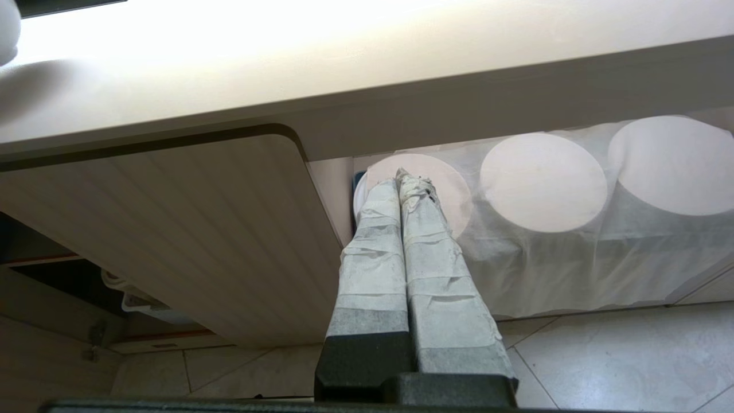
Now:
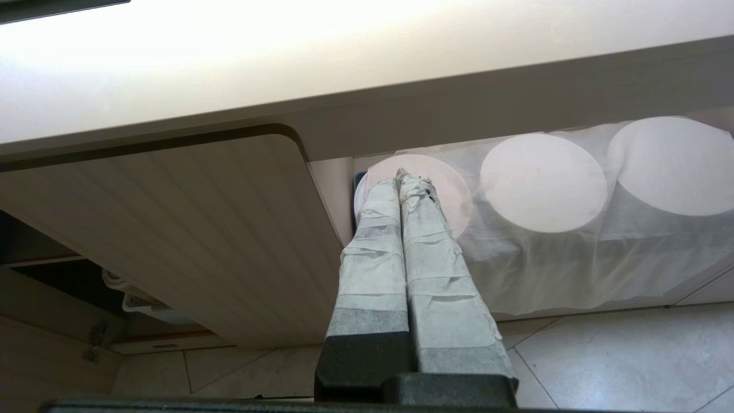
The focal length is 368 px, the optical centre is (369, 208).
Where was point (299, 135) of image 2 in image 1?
[298, 135]
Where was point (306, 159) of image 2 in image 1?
[305, 159]
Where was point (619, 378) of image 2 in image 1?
[618, 378]
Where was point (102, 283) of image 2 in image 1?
[101, 283]
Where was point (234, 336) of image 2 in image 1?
[234, 336]
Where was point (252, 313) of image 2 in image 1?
[251, 313]
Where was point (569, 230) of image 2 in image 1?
[569, 230]
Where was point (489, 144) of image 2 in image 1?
[489, 143]
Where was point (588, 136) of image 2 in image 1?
[589, 135]
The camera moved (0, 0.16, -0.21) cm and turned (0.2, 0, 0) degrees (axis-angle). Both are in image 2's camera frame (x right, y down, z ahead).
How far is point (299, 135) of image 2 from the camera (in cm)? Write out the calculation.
In image 1: (298, 135)
Lens distortion: small
Corrected for the turn = (298, 135) rotated by (-0.2, 0, 0) degrees = (298, 136)
Parallax in x = 298 − 299 = -1 px, too small to triangulate
Estimated depth ≈ 41.6 cm
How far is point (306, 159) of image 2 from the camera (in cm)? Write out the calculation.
In image 1: (305, 159)
Lens distortion: small
Corrected for the turn = (305, 159) rotated by (-0.2, 0, 0) degrees = (305, 160)
Parallax in x = 305 − 306 = -1 px, too small to triangulate
Estimated depth ≈ 44.5 cm
